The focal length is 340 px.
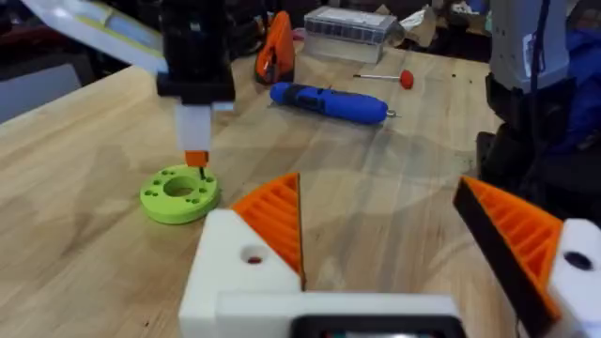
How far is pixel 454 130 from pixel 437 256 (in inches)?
11.77

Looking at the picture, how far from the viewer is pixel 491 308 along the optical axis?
1.044 feet

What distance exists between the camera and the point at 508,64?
367mm

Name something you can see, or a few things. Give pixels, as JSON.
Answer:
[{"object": "clear box", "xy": [349, 27]}]

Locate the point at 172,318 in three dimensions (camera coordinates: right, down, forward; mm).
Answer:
(-108, 127, 296)

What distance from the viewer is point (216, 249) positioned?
0.14 m

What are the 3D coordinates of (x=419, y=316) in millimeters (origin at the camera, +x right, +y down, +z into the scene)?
(35, 42, 99)

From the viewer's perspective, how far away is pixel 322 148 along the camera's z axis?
1.696ft

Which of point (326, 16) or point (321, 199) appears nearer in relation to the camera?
point (321, 199)

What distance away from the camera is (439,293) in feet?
1.08

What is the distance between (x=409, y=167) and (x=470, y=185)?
0.32 metres

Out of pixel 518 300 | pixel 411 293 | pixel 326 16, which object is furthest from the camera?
pixel 326 16

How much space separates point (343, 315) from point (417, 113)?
0.58m

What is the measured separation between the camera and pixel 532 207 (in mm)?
170

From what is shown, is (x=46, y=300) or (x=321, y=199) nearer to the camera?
(x=46, y=300)

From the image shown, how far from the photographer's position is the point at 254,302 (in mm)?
103

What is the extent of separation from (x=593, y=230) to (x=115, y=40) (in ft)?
1.18

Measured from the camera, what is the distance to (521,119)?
38.1 cm
